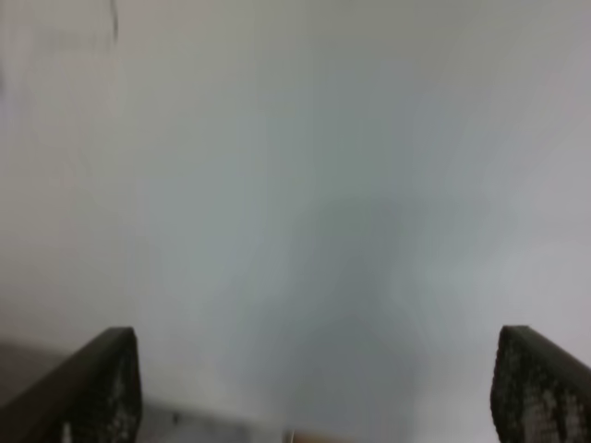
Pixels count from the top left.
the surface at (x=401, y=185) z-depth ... 27 cm.
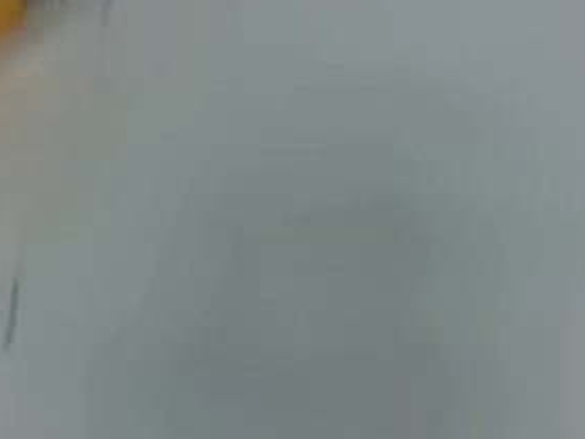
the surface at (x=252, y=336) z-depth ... 45 cm.
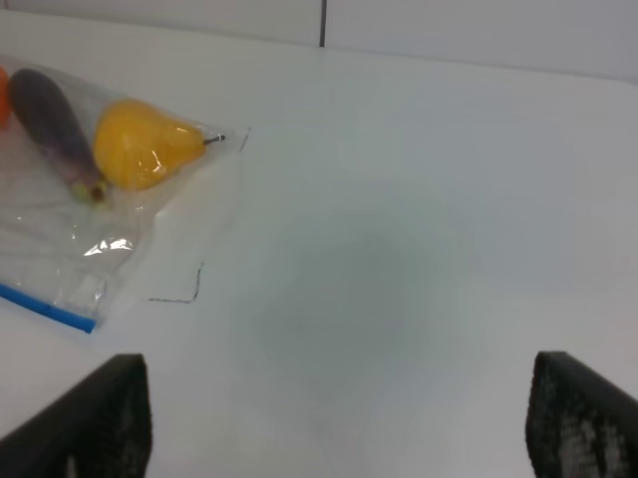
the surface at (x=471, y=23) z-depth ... 66 cm.
